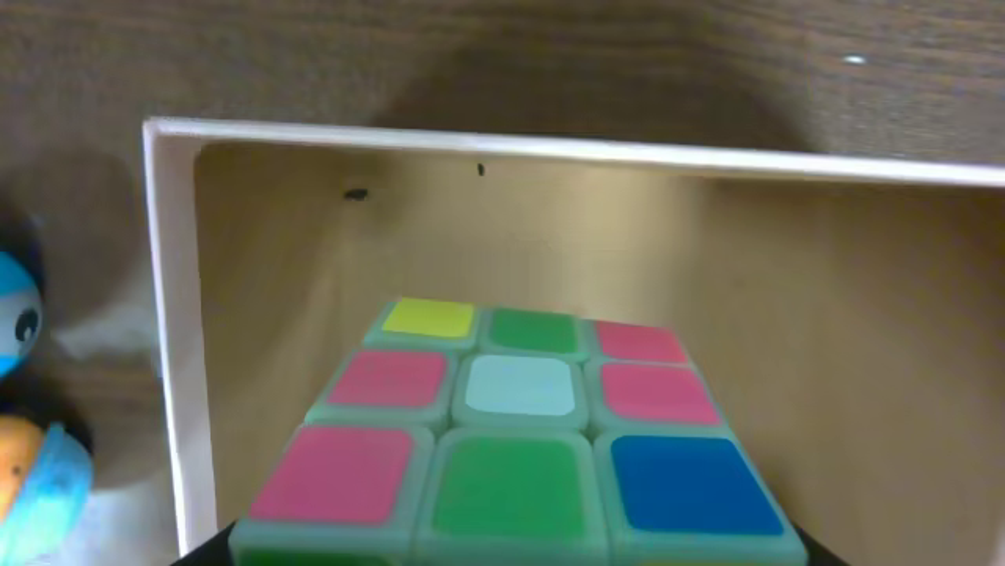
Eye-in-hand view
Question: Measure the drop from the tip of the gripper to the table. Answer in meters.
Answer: I'd estimate 0.110 meters.

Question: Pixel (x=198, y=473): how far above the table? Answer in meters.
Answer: Its height is 0.096 meters.

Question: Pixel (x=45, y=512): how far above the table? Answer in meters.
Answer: Its height is 0.032 meters.

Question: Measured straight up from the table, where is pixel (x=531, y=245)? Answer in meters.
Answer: Its height is 0.000 meters.

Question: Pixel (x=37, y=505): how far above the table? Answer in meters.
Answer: It's 0.033 meters up.

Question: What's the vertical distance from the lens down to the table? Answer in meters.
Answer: It's 0.195 meters up.

